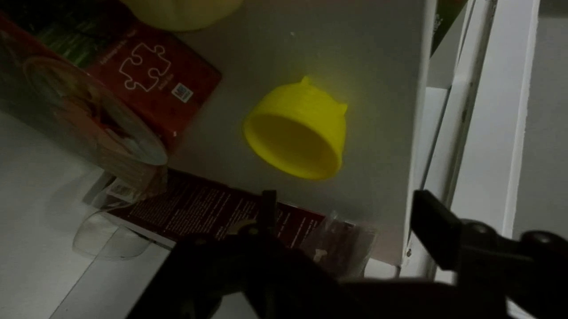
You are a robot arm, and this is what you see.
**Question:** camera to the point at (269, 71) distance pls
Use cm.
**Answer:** Roughly 18.3 centimetres

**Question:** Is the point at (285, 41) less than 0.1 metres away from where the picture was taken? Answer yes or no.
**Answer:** No

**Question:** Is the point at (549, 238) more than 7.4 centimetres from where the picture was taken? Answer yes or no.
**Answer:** Yes

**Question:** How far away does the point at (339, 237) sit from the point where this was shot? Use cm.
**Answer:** Roughly 27.7 centimetres

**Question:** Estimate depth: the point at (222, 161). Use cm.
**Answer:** Roughly 31.6 centimetres

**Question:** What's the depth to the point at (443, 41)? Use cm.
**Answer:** Roughly 42.1 centimetres

